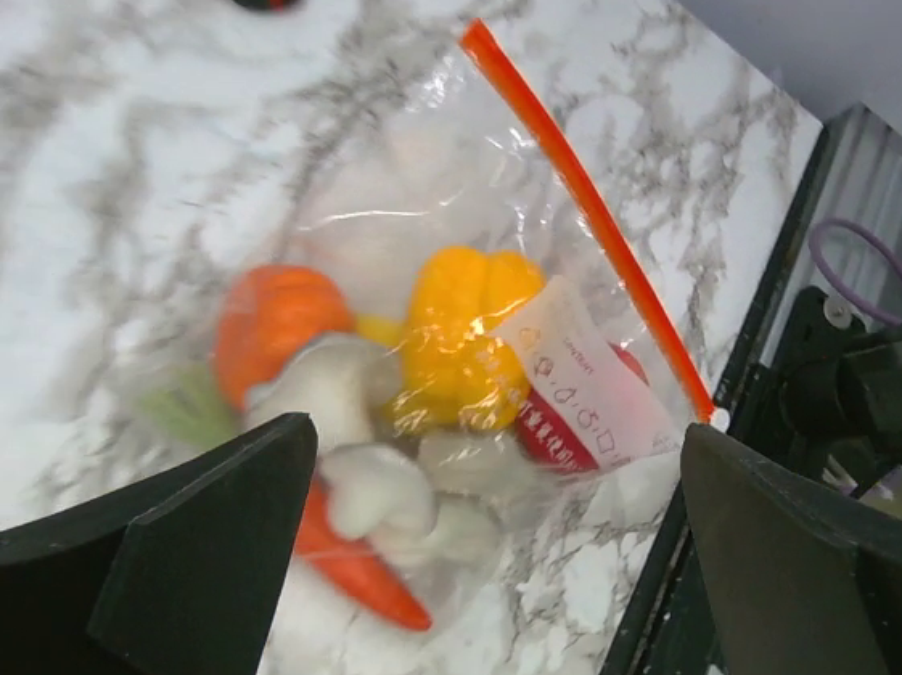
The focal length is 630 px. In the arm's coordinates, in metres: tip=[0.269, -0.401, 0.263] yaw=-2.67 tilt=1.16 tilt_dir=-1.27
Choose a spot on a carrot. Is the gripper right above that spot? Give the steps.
Carrot: pixel (362, 571)
Spot straight below the gripper: (388, 480)
Gap right in the image ≈ -0.003 m
Gap up in the image ≈ -0.042 m
Image right, in the arm's axes = (cos(yaw), sin(yaw)) = (cos(-2.67), sin(-2.67)) = (-0.891, -0.454)
Image up, in the arm's axes = (-sin(yaw), cos(yaw)) = (0.454, -0.891)
Move = gap right · image right + gap up · image up = -0.003 · (-0.891, -0.454) + (-0.042) · (0.454, -0.891) = (-0.016, 0.039) m
Goal = tip + move = (0.269, -0.401) + (-0.016, 0.039) = (0.253, -0.362) m
Length of the move = √((-0.016)² + 0.039²) = 0.042 m
Lined up (within 0.02 m)? 0.042 ≥ 0.02, so no
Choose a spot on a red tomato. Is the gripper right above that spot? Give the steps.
Red tomato: pixel (555, 436)
Spot straight below the gripper: (388, 480)
Gap right in the image ≈ 0.079 m
Gap up in the image ≈ 0.024 m
Image right, in the arm's axes = (cos(yaw), sin(yaw)) = (cos(-2.67), sin(-2.67)) = (-0.891, -0.454)
Image up, in the arm's axes = (-sin(yaw), cos(yaw)) = (0.454, -0.891)
Move = gap right · image right + gap up · image up = 0.079 · (-0.891, -0.454) + 0.024 · (0.454, -0.891) = (-0.059, -0.057) m
Goal = tip + move = (0.269, -0.401) + (-0.059, -0.057) = (0.210, -0.458) m
Length of the move = √((-0.059)² + (-0.057)²) = 0.082 m
Lined up (within 0.02 m)? 0.082 ≥ 0.02, so no
